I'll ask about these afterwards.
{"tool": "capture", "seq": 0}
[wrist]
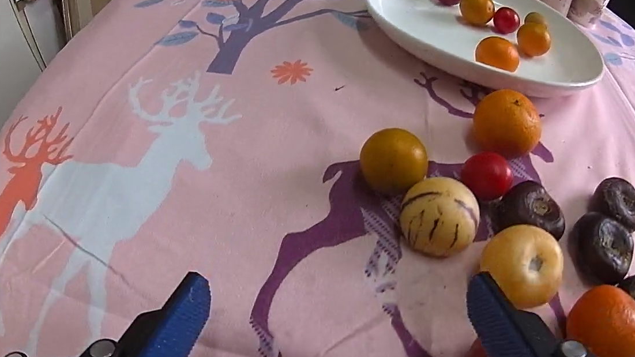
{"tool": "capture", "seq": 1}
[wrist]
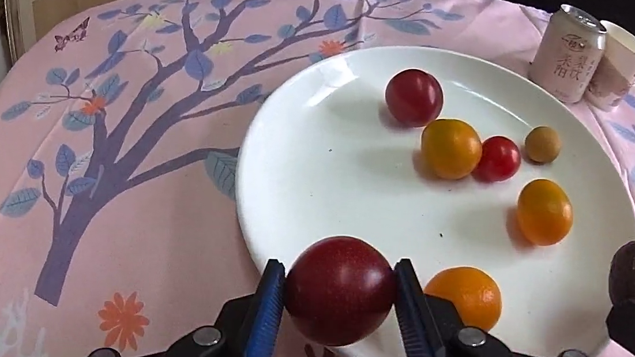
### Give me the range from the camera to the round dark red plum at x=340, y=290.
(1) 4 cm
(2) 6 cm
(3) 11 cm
(3) 11 cm

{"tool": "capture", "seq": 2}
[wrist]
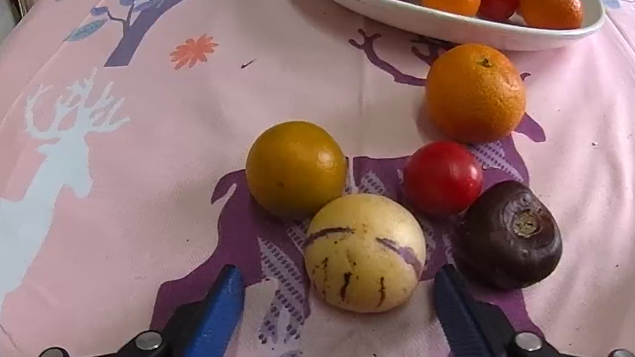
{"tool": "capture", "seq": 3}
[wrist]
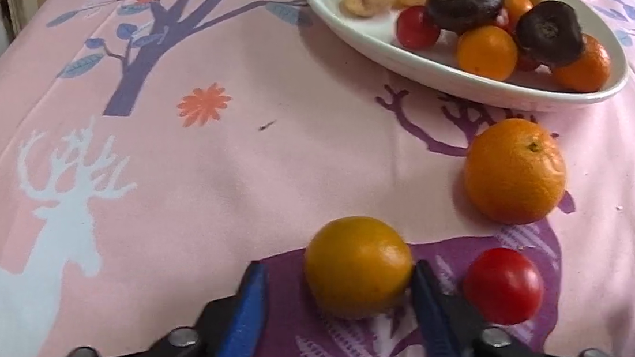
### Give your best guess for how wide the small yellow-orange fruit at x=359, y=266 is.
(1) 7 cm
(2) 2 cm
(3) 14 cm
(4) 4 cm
(4) 4 cm

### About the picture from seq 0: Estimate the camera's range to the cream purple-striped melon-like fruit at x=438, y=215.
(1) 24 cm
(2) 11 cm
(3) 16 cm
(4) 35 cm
(3) 16 cm

